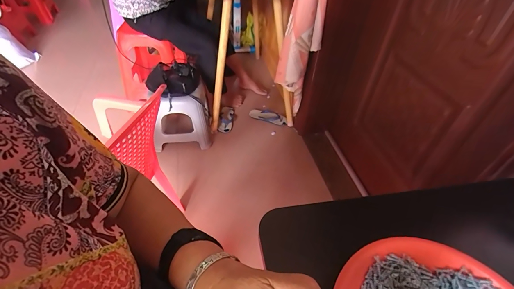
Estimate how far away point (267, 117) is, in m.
1.69
